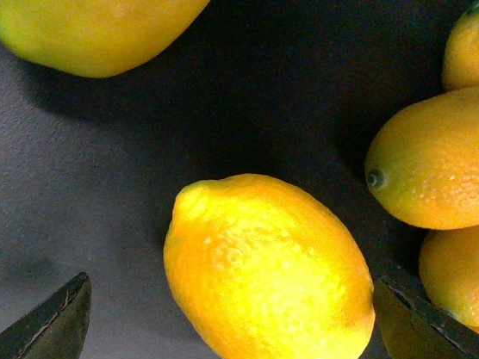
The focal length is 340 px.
Input: nearest to the jaws — the longer yellow-orange fruits at (432, 159) or the small oval lemon at (267, 276)?
(A) the longer yellow-orange fruits
(B) the small oval lemon
Output: (B)
